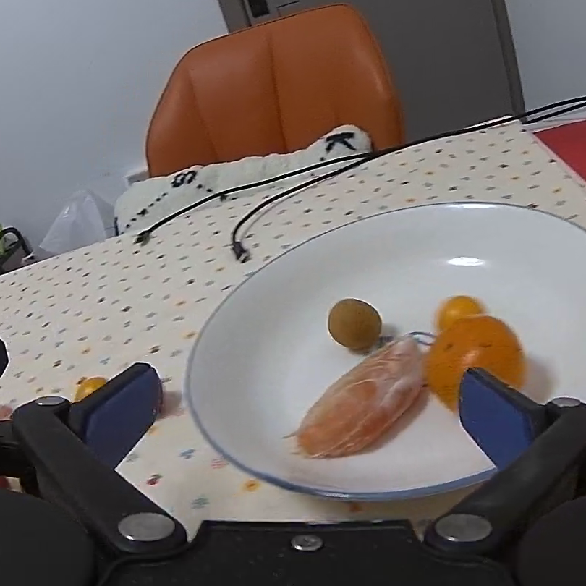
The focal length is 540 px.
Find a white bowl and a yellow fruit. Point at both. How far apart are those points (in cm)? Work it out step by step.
White bowl: pixel (264, 354), depth ≈ 28.2 cm
Yellow fruit: pixel (353, 321), depth ≈ 27.4 cm
Difference across the image ≈ 5.0 cm
Depth difference = 28.2 - 27.4 = 0.8 cm
Total distance = √(difference across the image² + depth difference²) = √(5.0² + 0.8²) = 5.1 cm
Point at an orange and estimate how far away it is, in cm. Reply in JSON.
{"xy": [473, 341], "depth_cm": 20.3}
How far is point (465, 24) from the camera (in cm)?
162.4
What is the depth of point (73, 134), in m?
1.75
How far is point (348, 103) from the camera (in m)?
0.82
